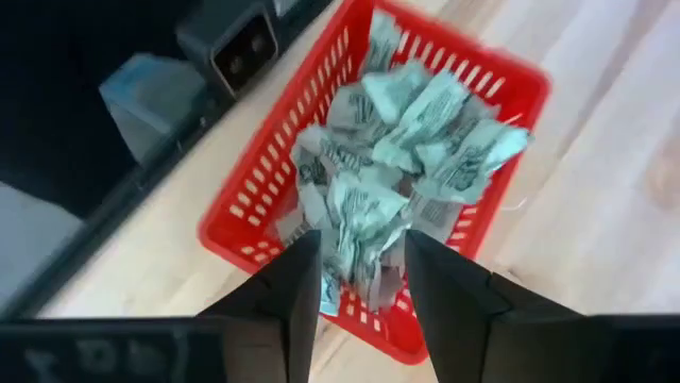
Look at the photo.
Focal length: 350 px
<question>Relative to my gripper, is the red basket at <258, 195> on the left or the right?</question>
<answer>Left!</answer>
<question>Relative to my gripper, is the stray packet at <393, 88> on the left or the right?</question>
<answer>Right!</answer>
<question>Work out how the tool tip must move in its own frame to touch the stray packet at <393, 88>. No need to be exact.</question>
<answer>You'd move 2 centimetres to the right, 4 centimetres up and 8 centimetres forward.</answer>
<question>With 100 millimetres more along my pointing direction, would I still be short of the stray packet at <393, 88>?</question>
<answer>No</answer>
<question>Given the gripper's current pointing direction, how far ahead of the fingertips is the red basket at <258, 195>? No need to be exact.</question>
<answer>The red basket at <258, 195> is 7 centimetres ahead.</answer>
